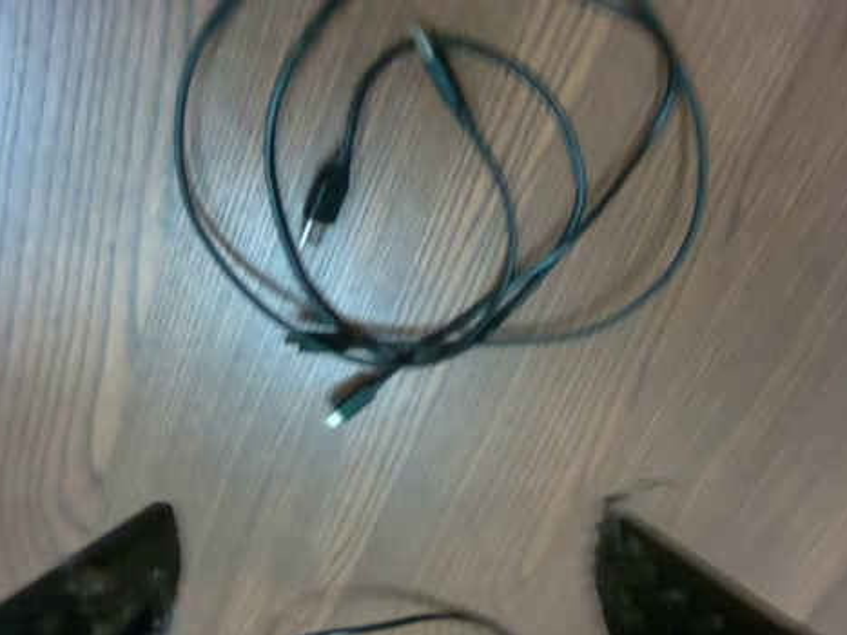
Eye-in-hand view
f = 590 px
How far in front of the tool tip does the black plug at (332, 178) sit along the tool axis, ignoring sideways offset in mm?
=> 215
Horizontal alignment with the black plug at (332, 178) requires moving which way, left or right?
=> left
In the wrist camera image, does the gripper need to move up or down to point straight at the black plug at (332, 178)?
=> up
